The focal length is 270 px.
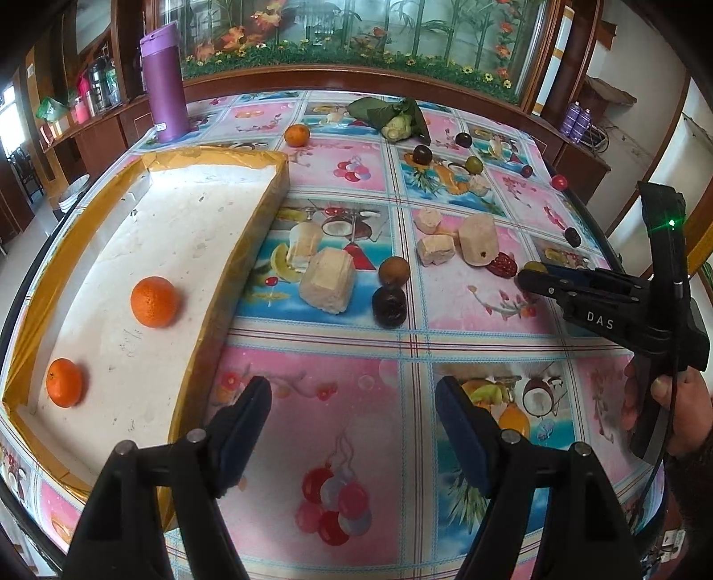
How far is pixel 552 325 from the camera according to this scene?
0.194 metres

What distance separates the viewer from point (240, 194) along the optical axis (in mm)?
234

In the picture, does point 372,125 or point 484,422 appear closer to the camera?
point 484,422

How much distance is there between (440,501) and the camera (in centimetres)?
12.0

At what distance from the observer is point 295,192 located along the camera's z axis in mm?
245

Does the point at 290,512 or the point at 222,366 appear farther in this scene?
the point at 222,366

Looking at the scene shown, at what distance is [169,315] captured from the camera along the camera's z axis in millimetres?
149

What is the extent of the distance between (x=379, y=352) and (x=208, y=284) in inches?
5.08

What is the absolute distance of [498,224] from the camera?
25.6 cm

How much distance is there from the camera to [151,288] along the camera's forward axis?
13.9cm

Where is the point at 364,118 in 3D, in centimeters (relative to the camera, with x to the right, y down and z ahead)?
(2.0, -29.9, 35.8)

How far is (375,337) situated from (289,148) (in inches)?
10.61

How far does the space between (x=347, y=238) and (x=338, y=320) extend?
0.249 feet

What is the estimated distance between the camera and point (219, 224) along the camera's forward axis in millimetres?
212

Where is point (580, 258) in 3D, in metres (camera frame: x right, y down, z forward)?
(0.289, -0.061, 0.253)

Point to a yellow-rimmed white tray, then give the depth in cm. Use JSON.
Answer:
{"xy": [262, 156], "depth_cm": 21.7}

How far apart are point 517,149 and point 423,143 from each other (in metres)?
0.220

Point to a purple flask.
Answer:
(162, 81)

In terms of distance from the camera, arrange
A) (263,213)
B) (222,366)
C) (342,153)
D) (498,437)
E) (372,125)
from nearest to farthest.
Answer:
(498,437) < (222,366) < (263,213) < (342,153) < (372,125)
